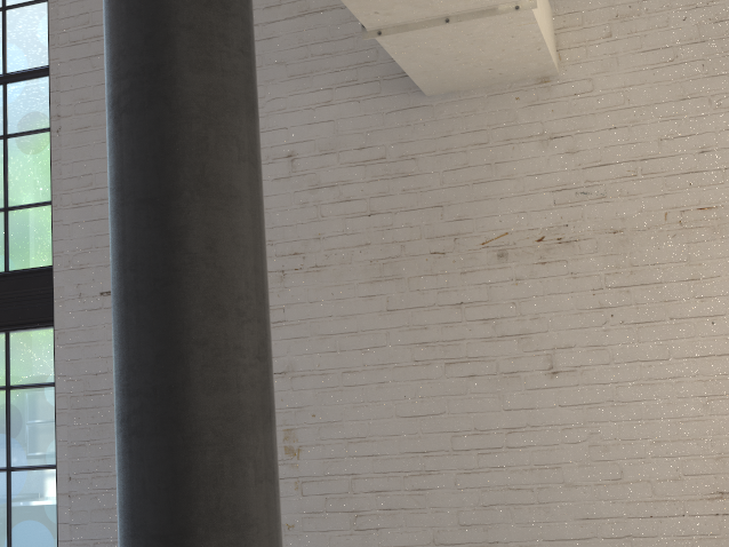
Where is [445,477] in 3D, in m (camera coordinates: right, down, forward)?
(0.34, 0.86, 4.31)

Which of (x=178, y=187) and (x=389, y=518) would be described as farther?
(x=389, y=518)

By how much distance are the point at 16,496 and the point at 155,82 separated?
289cm

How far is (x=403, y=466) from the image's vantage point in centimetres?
437

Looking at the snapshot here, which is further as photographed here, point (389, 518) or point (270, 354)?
point (389, 518)

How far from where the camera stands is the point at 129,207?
329cm

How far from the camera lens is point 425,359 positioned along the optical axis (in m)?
4.39

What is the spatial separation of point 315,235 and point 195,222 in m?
1.40

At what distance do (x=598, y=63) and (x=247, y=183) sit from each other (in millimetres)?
1770

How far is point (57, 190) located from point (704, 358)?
3145mm

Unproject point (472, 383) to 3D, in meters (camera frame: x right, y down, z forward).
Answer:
(0.46, 0.47, 4.32)

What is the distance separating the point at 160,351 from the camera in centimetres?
319

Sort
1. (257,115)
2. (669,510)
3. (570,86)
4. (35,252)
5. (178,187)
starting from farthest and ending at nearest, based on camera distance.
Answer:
(35,252)
(570,86)
(669,510)
(257,115)
(178,187)

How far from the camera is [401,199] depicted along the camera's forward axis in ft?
14.8

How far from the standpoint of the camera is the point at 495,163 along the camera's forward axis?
173 inches

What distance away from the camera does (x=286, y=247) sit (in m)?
4.64

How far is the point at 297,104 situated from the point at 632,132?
1527 mm

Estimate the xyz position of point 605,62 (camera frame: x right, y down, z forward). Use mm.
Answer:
(1027, -900, 4288)

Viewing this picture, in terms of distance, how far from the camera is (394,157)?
4.53 m

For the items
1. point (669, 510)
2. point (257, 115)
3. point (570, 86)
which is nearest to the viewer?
point (257, 115)

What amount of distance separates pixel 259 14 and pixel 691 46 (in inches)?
78.5

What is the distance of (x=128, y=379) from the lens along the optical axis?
324cm

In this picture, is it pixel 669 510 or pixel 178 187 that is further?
pixel 669 510
